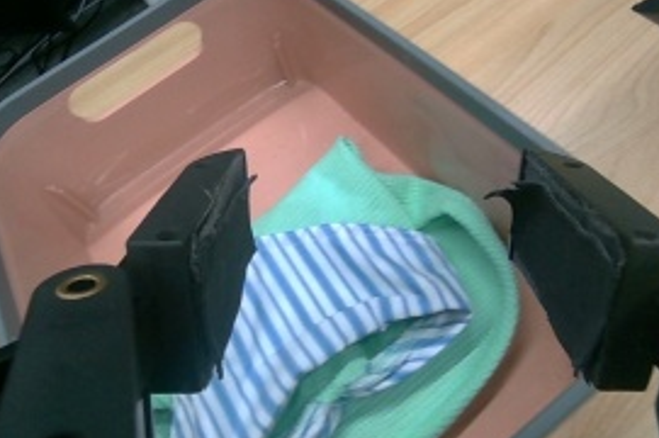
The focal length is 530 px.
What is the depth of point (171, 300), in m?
0.08
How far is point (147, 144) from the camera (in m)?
0.32
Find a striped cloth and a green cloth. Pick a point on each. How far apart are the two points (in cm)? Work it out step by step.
Striped cloth: pixel (351, 283), depth ≈ 23.1 cm
Green cloth: pixel (392, 422), depth ≈ 21.5 cm
Offset in the image plane ≈ 5.7 cm
Depth offset = 23.1 − 21.5 = 1.6 cm
Distance = √(offset in the image plane² + depth offset²) = √(5.7² + 1.6²) = 5.9 cm
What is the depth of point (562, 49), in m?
0.32
